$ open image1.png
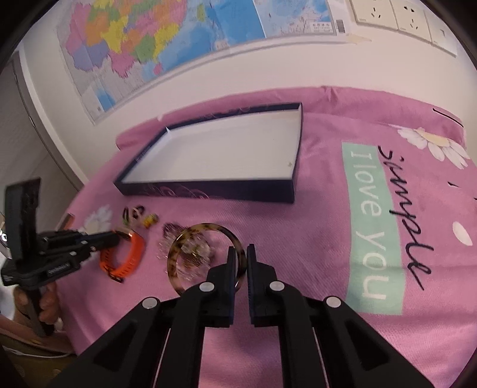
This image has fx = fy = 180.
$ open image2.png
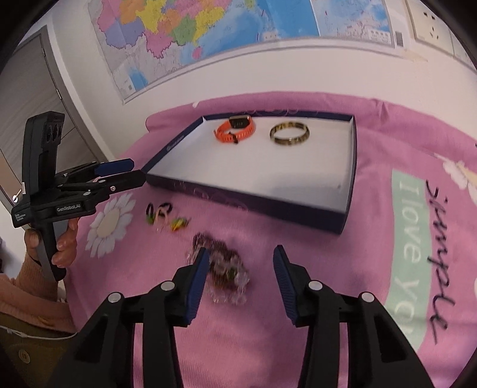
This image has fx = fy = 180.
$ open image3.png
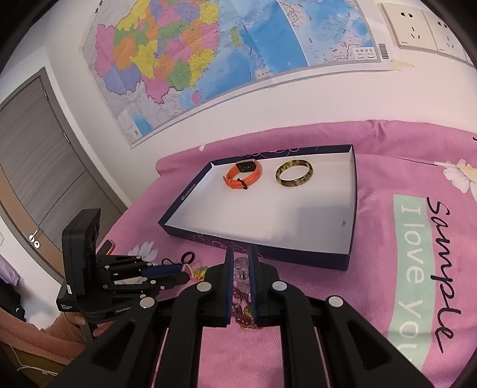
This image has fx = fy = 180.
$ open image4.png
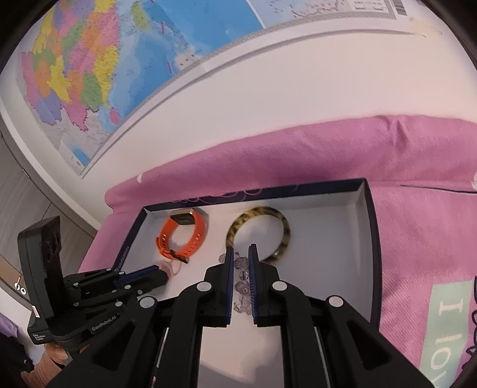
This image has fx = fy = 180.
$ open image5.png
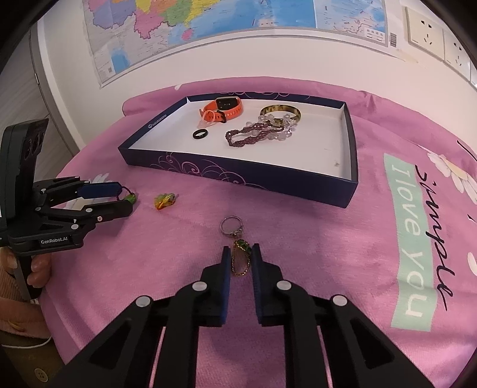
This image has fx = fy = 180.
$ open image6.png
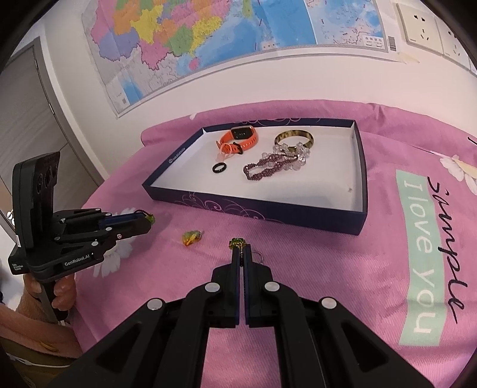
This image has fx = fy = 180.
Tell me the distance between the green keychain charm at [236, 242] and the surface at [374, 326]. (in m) 0.124 m
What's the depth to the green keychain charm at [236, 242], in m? 0.128 m
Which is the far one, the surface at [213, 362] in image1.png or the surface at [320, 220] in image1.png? the surface at [320, 220] in image1.png
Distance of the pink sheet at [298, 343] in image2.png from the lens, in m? 0.097 m
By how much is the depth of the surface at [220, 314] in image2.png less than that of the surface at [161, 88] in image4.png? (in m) 0.058 m
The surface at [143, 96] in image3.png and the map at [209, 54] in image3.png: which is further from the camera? the surface at [143, 96] in image3.png
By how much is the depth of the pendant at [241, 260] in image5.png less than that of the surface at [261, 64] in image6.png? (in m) 0.154 m
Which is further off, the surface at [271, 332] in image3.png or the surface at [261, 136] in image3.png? the surface at [261, 136] in image3.png
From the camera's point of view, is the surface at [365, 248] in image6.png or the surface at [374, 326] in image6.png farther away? the surface at [365, 248] in image6.png
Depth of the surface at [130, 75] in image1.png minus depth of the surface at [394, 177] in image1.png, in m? 0.211 m
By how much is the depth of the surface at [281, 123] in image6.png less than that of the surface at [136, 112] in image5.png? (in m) 0.184 m
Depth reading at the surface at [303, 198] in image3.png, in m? 0.240 m
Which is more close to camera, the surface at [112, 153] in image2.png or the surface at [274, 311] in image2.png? the surface at [274, 311] in image2.png
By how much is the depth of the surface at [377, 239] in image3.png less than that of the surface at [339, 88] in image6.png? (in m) 0.098 m
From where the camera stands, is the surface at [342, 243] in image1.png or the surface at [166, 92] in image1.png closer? the surface at [342, 243] in image1.png
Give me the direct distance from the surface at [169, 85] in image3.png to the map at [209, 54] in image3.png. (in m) 0.163 m
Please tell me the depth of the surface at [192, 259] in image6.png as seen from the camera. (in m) 0.177 m
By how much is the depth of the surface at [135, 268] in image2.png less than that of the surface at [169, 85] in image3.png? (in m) 0.209 m
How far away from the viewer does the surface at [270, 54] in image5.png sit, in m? 0.260 m
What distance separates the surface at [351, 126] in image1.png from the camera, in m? 0.222 m
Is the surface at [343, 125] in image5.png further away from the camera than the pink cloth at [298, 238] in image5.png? yes
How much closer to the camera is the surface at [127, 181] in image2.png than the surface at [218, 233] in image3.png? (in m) 0.104 m
